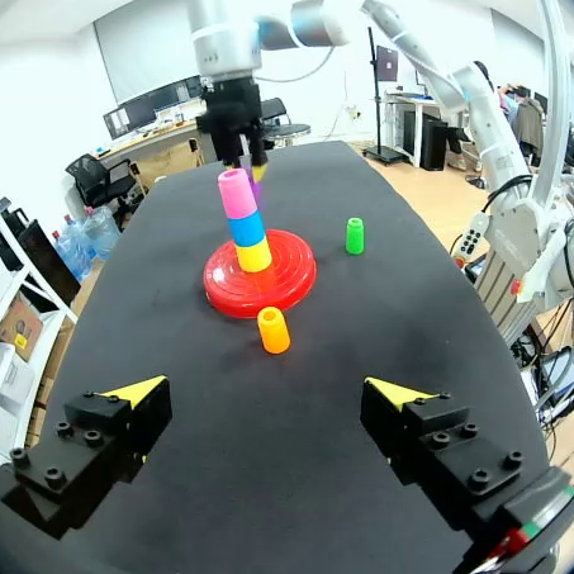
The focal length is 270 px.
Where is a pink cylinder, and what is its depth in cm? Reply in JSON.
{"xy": [233, 183], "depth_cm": 29.5}
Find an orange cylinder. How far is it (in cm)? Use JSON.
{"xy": [273, 328], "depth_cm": 28.6}
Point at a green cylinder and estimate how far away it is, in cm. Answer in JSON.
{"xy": [355, 241], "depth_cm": 38.9}
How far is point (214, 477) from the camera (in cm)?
21.5
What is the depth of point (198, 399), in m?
0.283
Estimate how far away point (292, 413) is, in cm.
25.4
